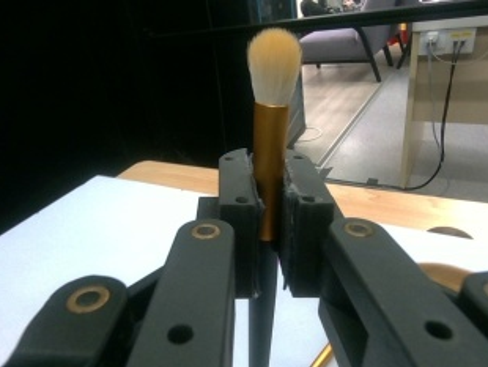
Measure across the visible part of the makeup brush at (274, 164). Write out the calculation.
Actual size ≈ 5.9 cm
Opposite edges: (274, 29), (274, 238)
Size in pixels = 238 - 29 = 209 px
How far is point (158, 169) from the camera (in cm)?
64.3
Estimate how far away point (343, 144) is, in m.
2.085
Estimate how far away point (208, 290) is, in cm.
6.0
